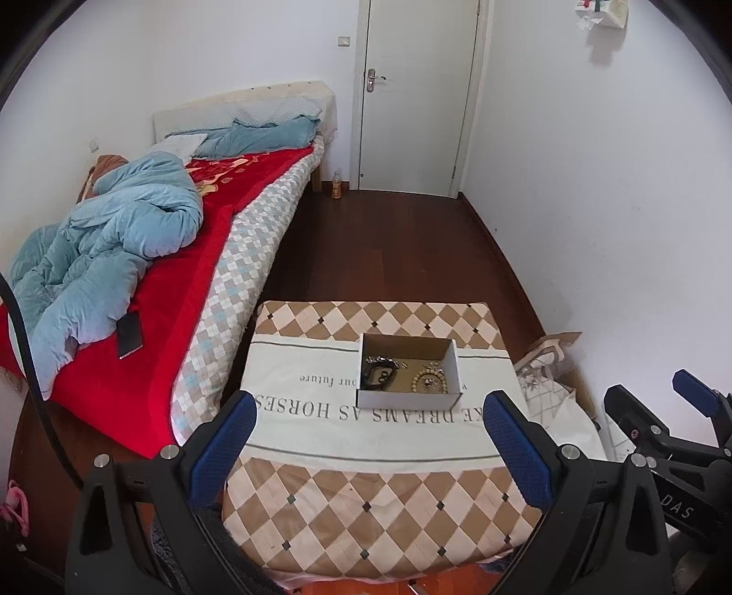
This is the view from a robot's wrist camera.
Query: Would you say the point at <571, 212> or the point at <380, 477> is farther from the camera?
(A) the point at <380, 477>
(B) the point at <571, 212>
Result: (B) the point at <571, 212>
Query: For this image, determine the depth of the point at <369, 498>.
(A) 37.4 centimeters
(B) 18.2 centimeters
Result: (A) 37.4 centimeters
Query: What depth does the camera see the point at <541, 251> at?
(A) 116.9 centimeters
(B) 564.4 centimeters
(C) 333.9 centimeters
(D) 197.6 centimeters
Result: (A) 116.9 centimeters
